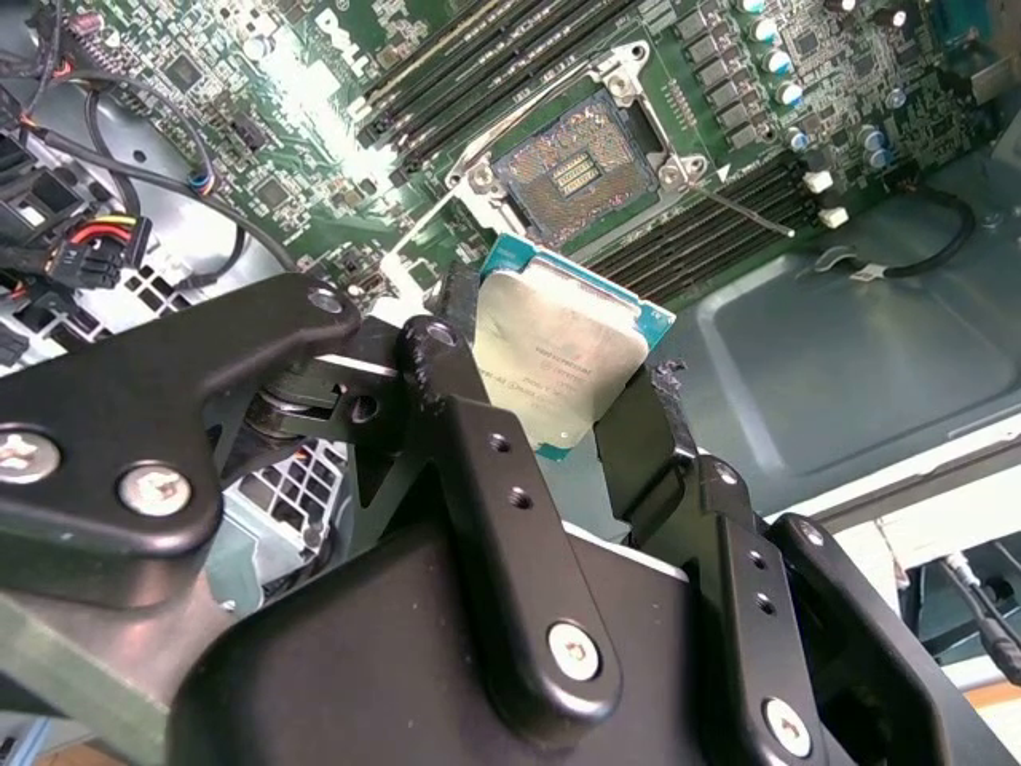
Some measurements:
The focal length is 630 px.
Operator: Please tell me the depth of the green circuit board @ (272, 75) as seen from the camera. A rough figure will do. Write numbers in words.
Robot: ten inches
Operator: For a 5 inches opening, is the chip @ (579, 171) narrow enough? Yes or no?
Robot: yes
